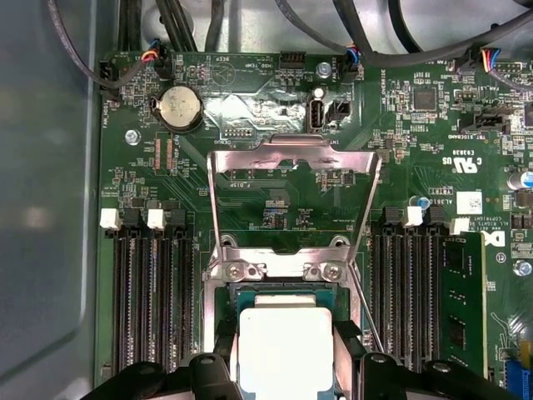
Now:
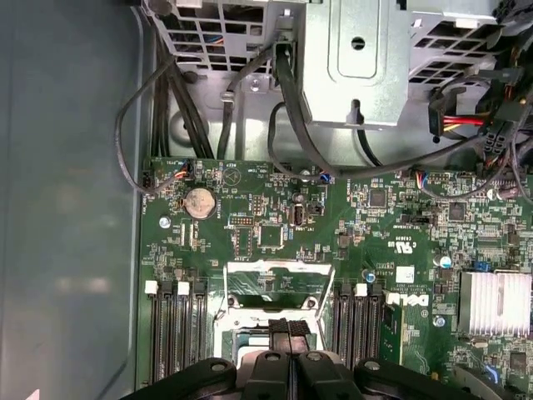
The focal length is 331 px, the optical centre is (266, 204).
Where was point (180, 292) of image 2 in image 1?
[151, 225]
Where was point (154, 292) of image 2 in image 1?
[114, 225]
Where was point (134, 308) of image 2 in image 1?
[91, 257]
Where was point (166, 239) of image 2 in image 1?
[136, 161]
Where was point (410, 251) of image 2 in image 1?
[474, 170]
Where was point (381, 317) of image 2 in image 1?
[442, 260]
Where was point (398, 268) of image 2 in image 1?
[459, 194]
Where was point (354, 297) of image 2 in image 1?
[403, 229]
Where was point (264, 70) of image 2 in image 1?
out of view
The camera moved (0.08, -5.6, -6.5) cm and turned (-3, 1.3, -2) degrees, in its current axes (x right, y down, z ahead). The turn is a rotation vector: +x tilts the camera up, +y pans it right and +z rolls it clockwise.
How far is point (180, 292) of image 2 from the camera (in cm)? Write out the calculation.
Match in image 1: (151, 225)
Lens distortion: small
Without the rotation = (151, 225) rotated by (3, -1.3, 2) degrees = (142, 204)
Parallax in y = 204 - 292 = -88 px
Pixels from centre = 204 - 204 = 0 px
Depth = (focal length × move down - pixels from centre × move ahead) / parallax = (331 × (-5.6) - 0 × (-6.5)) / (-88) = (-1853.6 - 0) / (-88) = -1853.6 / (-88) = 21.1 cm
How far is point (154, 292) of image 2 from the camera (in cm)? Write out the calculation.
Match in image 1: (114, 225)
Lens distortion: small
Without the rotation = (114, 225) rotated by (3, -1.3, 2) degrees = (105, 202)
Parallax in y = 202 - 292 = -90 px
Pixels from centre = 202 - 204 = -2 px
Depth = (focal length × move down - pixels from centre × move ahead) / parallax = (331 × (-5.6) - (-2) × (-6.5)) / (-90) = (-1853.6 - 13) / (-90) = -1866.6 / (-90) = 20.7 cm
